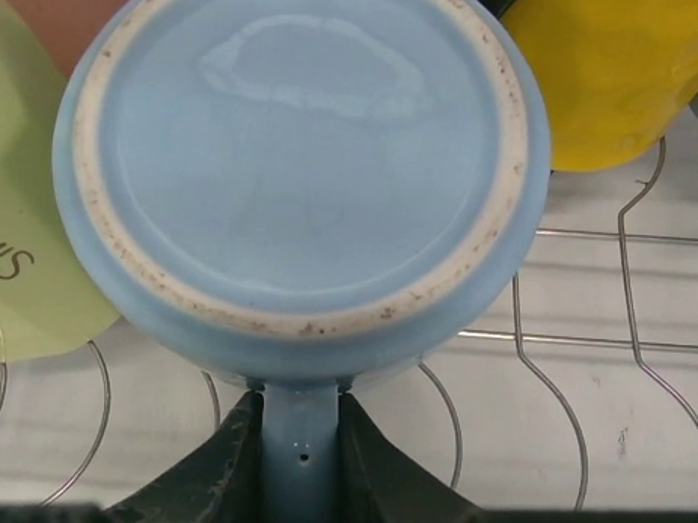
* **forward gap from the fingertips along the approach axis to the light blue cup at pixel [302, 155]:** 21 mm.
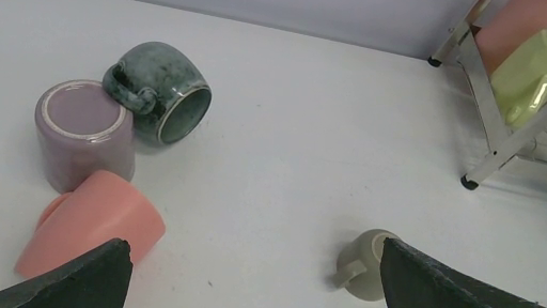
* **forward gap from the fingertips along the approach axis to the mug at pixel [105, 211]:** 116 mm.
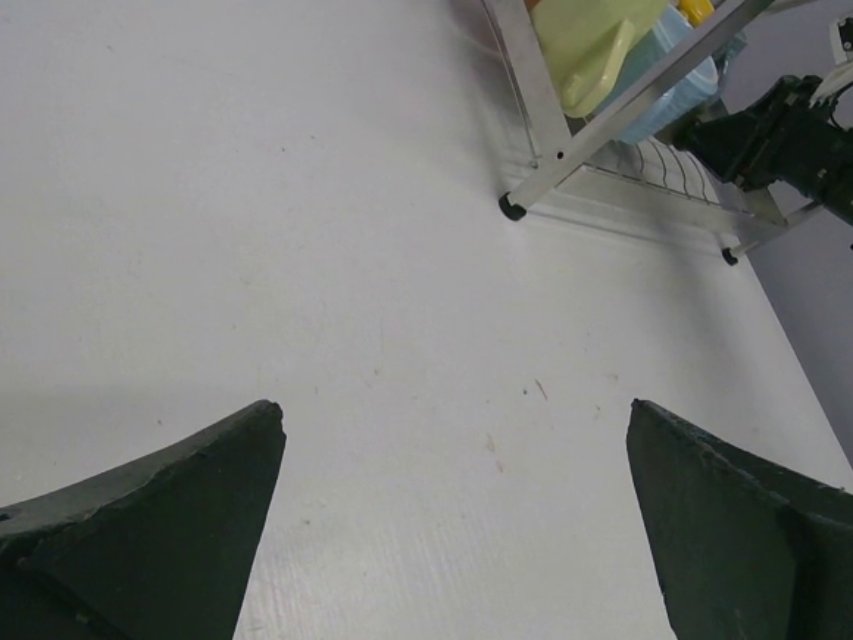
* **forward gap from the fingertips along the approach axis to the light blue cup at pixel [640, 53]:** 409 mm.
